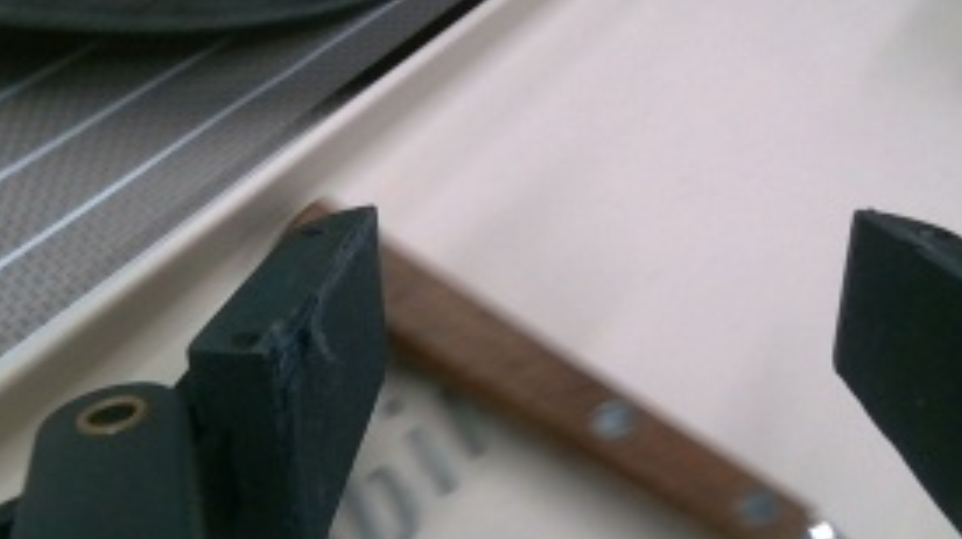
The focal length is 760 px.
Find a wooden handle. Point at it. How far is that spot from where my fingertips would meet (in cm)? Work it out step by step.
Where the fingertips would meet: pixel (602, 265), depth ≈ 11.2 cm
Wooden handle: pixel (456, 341), depth ≈ 12.4 cm
Ahead = object depth − fingertip depth = 12.4 − 11.2 = 1.2 cm
Right of the fingertips ≈ -2.3 cm
Down from the fingertips ≈ 1.2 cm
Total distance = √(ahead² + right² + down²) = √(1.2² + (-2.3)² + 1.2²) = 2.9 cm
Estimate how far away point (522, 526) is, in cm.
12.6
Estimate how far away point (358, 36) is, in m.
0.16
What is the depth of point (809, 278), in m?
0.17
